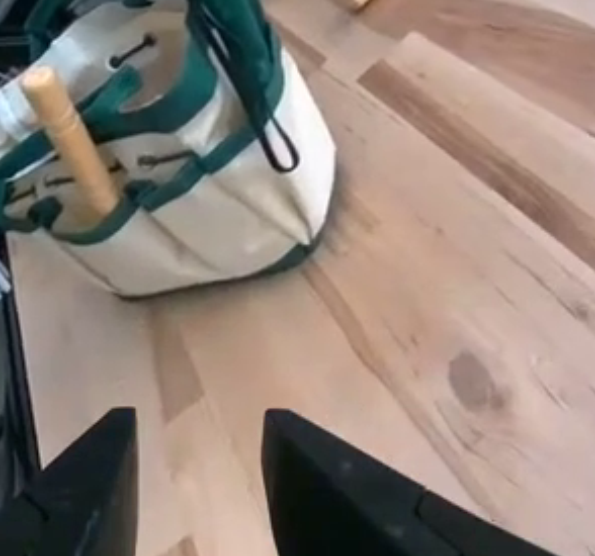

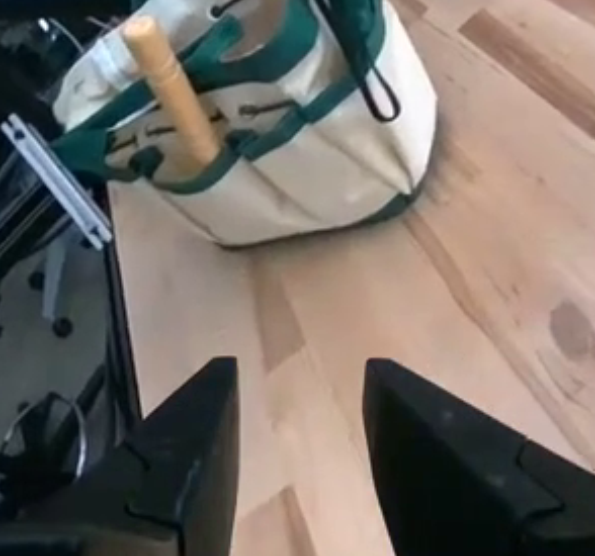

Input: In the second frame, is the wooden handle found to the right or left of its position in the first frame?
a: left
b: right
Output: b
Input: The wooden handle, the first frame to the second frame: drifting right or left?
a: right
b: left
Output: a
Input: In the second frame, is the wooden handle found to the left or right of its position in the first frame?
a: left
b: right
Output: b
